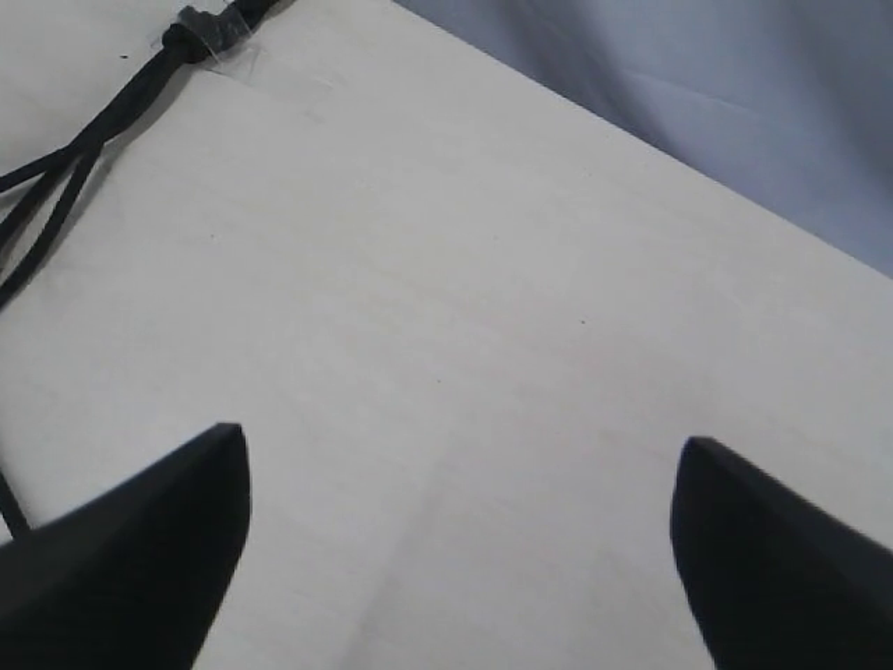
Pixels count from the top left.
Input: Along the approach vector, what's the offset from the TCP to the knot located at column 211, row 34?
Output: 12.6 inches
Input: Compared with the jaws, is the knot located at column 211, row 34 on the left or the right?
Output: Left
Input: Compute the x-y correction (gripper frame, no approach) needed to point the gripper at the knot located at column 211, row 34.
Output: Left 5.1 inches and up 3.2 inches
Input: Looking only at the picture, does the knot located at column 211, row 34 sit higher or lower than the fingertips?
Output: Higher
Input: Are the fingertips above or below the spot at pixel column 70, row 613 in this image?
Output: Above
